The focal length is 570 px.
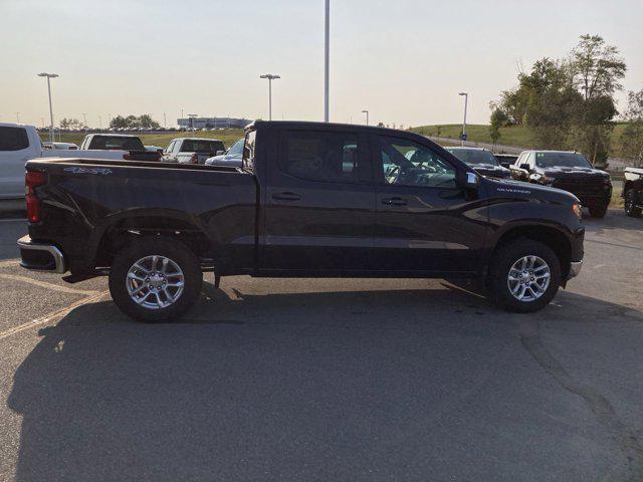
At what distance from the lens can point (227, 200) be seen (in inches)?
220

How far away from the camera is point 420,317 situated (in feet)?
19.9

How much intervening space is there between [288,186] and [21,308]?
10.1 ft

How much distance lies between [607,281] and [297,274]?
474 cm

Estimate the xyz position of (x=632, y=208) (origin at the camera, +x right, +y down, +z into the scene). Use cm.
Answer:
(880, -92, 1623)

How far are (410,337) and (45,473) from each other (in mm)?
3297

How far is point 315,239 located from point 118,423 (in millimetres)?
2768

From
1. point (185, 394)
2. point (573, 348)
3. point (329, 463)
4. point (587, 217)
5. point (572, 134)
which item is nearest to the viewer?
point (329, 463)

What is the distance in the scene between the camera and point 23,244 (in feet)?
18.1

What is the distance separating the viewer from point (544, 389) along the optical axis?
427 centimetres

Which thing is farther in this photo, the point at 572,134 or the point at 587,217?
the point at 572,134

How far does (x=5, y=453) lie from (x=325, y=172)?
371cm

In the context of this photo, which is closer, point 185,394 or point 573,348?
point 185,394

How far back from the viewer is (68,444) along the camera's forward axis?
3322 millimetres

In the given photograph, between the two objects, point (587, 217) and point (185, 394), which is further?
point (587, 217)

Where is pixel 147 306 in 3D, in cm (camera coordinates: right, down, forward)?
(-171, 64, 562)

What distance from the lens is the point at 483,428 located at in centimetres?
363

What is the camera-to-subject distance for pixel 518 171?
60.9 feet

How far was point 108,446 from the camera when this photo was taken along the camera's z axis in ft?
10.9

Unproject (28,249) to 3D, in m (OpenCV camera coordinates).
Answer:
(-2.80, 0.08, 5.48)

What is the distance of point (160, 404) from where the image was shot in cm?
387

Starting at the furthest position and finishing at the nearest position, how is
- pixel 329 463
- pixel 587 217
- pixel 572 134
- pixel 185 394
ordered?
1. pixel 572 134
2. pixel 587 217
3. pixel 185 394
4. pixel 329 463

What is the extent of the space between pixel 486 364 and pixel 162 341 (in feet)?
9.25
